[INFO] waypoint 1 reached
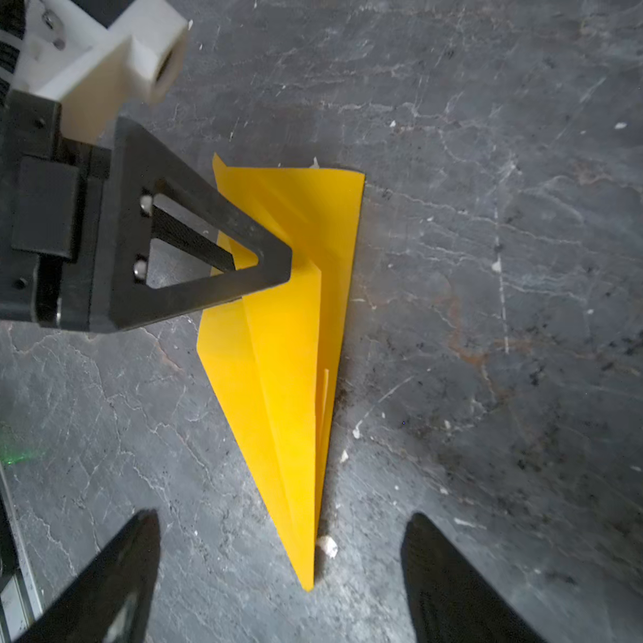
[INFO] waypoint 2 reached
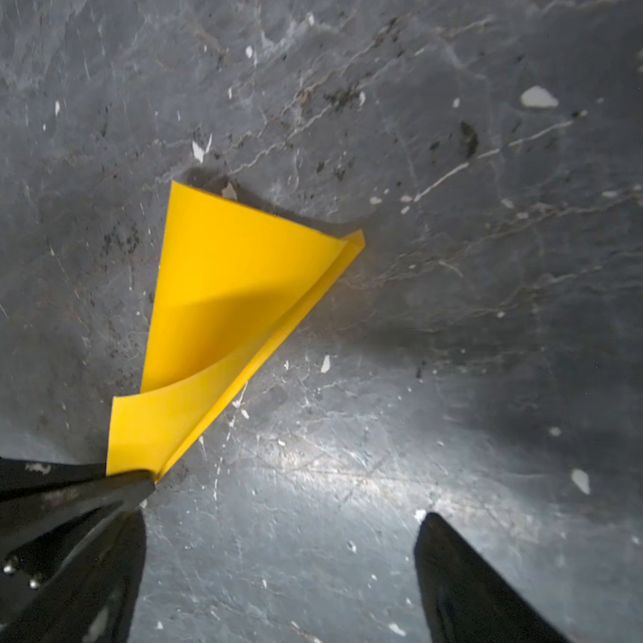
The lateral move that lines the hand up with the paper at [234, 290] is two centimetres left.
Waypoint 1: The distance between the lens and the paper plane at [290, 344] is nineteen centimetres.
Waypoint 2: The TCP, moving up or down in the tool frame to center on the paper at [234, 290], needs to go three centimetres up.
